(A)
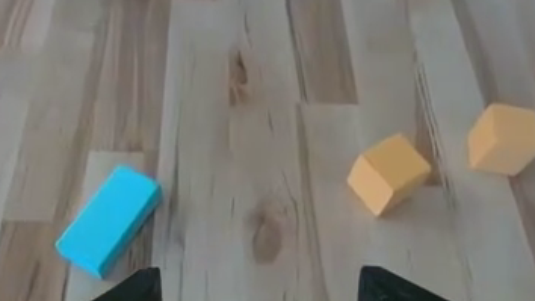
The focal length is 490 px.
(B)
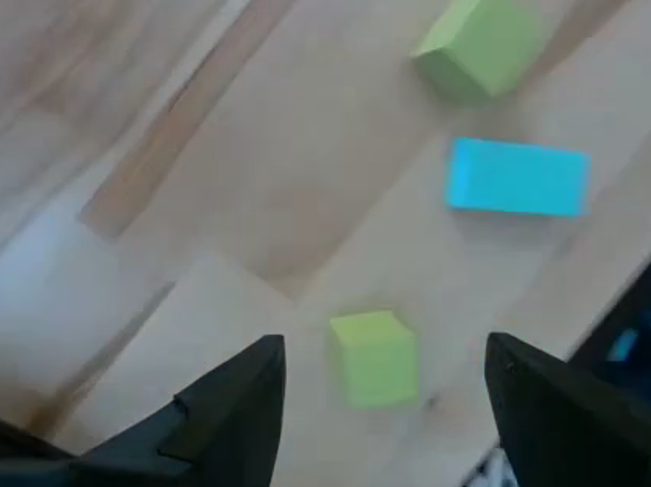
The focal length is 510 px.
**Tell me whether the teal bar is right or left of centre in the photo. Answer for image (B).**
right

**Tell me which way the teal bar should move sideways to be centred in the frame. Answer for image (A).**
right

